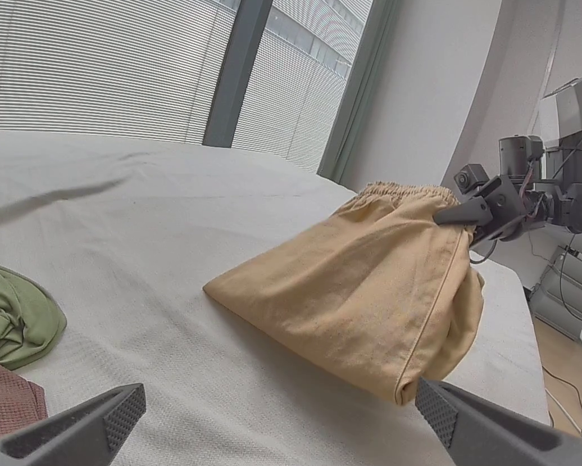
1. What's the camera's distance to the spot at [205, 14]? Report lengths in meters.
around 1.151 m
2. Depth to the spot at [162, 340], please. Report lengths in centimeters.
around 25.1 cm
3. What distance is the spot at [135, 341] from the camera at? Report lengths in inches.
around 9.3 in
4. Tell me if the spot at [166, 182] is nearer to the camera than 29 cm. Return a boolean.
false
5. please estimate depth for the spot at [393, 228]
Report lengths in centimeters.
around 27.5 cm
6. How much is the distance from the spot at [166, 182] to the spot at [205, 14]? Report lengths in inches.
around 41.2 in
